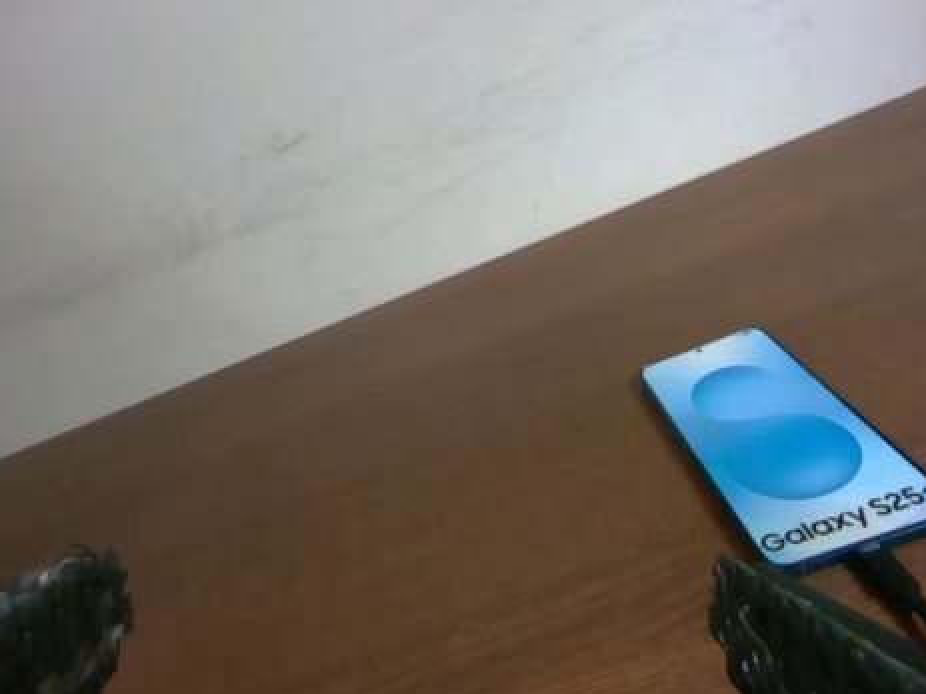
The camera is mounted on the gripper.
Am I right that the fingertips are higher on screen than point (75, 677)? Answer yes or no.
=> Yes.
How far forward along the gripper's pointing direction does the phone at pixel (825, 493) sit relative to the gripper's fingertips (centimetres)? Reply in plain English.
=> The axial distance from the jaws to the phone at pixel (825, 493) is 15.2 cm.
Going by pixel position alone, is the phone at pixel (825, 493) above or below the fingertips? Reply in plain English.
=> In the picture, the phone at pixel (825, 493) is above the fingertips.
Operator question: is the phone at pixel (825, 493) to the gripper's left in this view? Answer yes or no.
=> no
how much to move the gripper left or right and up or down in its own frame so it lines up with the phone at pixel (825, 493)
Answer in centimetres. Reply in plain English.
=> To line the gripper up with the phone at pixel (825, 493) in its own frame, it should move 16.7 cm right and 9.9 cm down.
